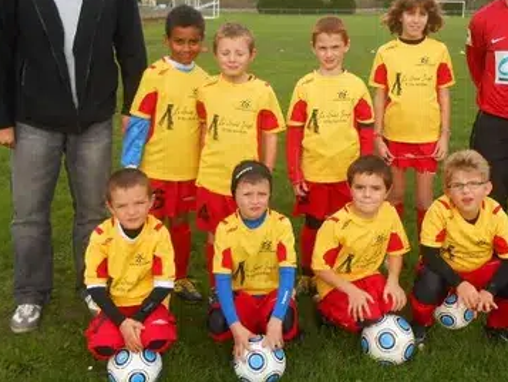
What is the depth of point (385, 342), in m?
3.561
